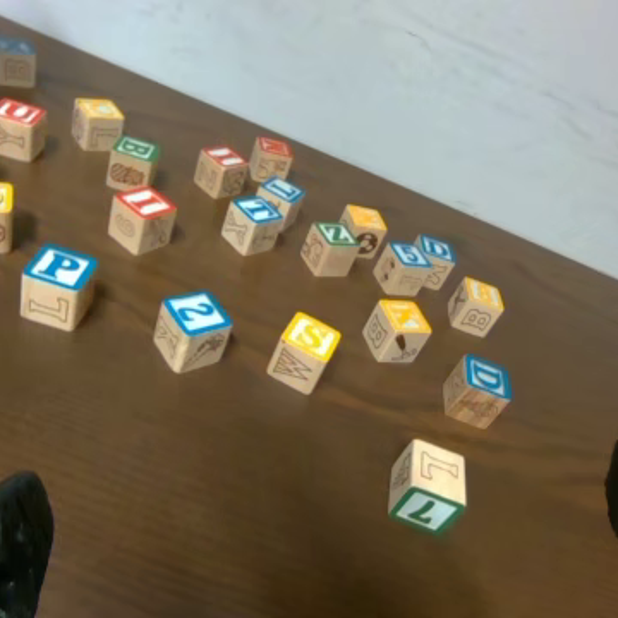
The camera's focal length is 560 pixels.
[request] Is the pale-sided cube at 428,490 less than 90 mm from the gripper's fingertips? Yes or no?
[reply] No
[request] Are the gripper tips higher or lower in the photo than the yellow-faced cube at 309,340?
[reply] Lower
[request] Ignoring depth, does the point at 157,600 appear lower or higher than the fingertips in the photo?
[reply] Lower
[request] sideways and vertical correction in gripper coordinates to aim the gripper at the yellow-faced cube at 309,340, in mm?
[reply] 6 mm to the left, 79 mm down
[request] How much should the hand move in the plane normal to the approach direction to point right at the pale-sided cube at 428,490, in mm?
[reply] 53 mm to the right, 123 mm down
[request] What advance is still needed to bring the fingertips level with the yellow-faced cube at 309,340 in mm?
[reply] 210 mm
